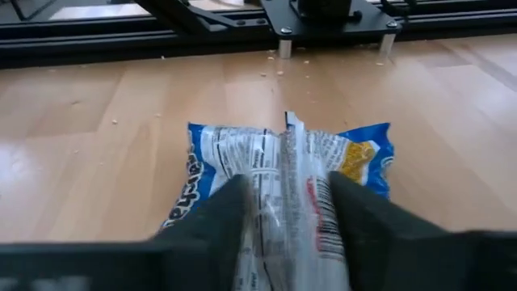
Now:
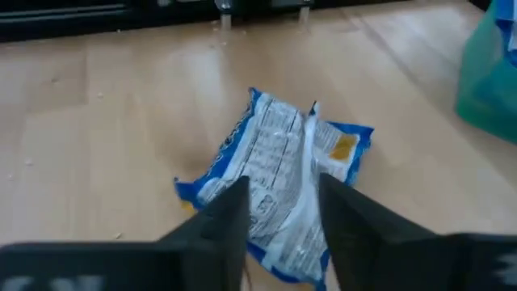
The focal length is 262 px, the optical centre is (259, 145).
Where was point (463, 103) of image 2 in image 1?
out of view
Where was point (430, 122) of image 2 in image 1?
out of view
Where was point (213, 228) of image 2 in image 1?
on the gripper
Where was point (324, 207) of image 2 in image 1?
on the gripper
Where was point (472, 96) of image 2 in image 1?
out of view
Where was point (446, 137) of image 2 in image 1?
out of view
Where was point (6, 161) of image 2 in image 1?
out of view
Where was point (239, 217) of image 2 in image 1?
on the gripper
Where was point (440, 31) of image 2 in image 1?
out of view
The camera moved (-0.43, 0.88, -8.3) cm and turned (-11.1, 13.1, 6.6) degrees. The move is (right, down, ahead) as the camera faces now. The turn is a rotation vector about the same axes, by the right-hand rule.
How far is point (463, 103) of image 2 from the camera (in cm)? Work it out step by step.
In image 1: out of view, so can't triangulate
Depth by eye ~ 25.8 cm
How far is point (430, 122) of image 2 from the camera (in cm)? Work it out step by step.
In image 1: out of view, so can't triangulate
Depth by eye ~ 25.6 cm
